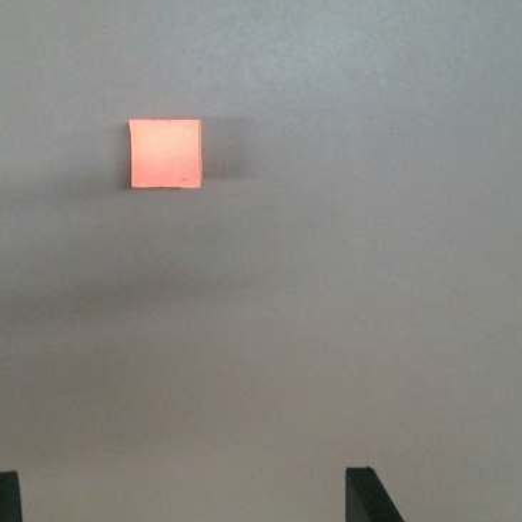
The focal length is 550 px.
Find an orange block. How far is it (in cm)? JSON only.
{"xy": [164, 144], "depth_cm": 49.8}
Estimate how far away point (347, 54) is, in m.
0.518
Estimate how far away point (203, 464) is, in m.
0.659
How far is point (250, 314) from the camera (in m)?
0.600
